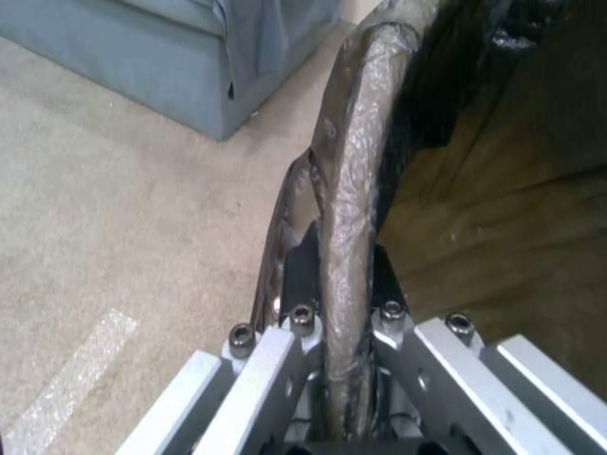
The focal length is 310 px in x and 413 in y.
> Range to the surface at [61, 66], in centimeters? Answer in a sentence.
From the viewpoint of this photo, the surface at [61, 66] is 74.3 centimeters away.
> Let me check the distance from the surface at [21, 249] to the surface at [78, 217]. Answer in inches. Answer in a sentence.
The vector from the surface at [21, 249] to the surface at [78, 217] has a length of 3.1 inches.
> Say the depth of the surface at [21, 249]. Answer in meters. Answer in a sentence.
In this image, the depth of the surface at [21, 249] is roughly 0.452 meters.
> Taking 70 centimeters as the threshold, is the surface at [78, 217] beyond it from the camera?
No.
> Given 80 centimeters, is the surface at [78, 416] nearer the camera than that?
Yes.
